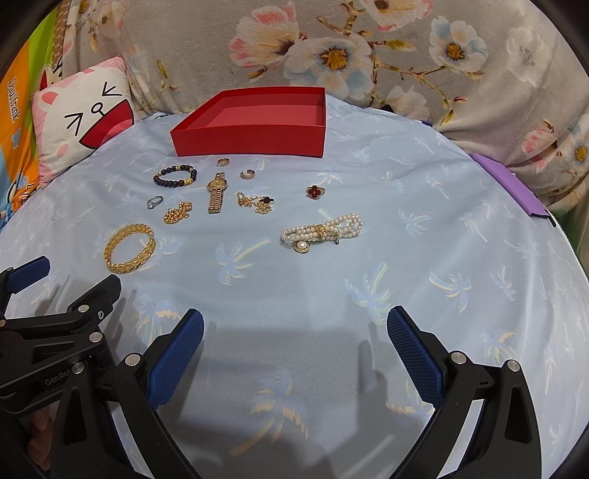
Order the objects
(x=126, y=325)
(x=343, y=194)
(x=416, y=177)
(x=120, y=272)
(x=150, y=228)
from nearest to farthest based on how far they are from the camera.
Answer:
(x=126, y=325)
(x=120, y=272)
(x=150, y=228)
(x=343, y=194)
(x=416, y=177)

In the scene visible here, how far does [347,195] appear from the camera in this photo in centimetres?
24.8

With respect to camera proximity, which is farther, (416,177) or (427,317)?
(416,177)

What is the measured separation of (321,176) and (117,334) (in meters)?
0.271

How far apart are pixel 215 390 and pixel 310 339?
6.5 cm

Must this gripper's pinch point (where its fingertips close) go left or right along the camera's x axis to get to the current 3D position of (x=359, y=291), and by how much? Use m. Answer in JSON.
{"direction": "right", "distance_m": 0.044}

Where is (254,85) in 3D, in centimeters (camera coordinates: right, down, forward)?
(-11.1, -43.1, 48.8)

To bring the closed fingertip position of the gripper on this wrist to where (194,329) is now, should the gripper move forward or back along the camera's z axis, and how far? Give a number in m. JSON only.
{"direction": "back", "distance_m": 0.030}

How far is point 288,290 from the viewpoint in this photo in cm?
15.7

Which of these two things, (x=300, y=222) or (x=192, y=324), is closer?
(x=192, y=324)

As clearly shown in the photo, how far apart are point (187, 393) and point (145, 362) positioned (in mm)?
57

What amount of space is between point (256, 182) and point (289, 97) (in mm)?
319

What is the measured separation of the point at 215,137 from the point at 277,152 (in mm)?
96

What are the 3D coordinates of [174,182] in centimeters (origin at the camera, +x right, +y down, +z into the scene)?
(-15.2, -8.2, 24.9)

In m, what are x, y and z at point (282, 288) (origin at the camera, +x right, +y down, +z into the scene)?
(-0.010, 0.029, 0.158)

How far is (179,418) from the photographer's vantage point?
0.288ft

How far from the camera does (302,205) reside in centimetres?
22.9

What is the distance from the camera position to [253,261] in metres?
0.174

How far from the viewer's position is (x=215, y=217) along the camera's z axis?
211 mm

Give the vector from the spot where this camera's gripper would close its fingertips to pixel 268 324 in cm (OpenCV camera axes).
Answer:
(-1.8, 1.2, 0.9)

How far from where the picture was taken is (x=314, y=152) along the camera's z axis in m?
0.304

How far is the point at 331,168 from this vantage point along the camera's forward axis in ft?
0.957

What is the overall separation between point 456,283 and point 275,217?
0.588ft

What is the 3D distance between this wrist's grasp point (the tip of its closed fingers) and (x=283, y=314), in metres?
0.018

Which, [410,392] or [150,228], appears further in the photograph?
[150,228]

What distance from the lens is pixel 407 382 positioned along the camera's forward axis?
0.109m

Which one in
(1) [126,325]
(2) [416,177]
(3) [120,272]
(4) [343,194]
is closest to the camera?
(1) [126,325]
